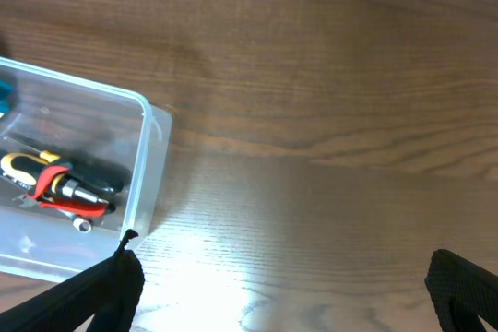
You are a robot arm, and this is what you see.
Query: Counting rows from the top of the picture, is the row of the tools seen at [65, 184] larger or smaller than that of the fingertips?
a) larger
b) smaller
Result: b) smaller
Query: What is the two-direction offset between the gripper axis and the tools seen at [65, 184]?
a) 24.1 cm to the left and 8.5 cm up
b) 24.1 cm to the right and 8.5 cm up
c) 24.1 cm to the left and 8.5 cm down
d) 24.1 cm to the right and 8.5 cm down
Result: c) 24.1 cm to the left and 8.5 cm down
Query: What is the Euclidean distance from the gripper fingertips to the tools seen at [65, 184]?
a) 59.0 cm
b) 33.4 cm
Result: b) 33.4 cm
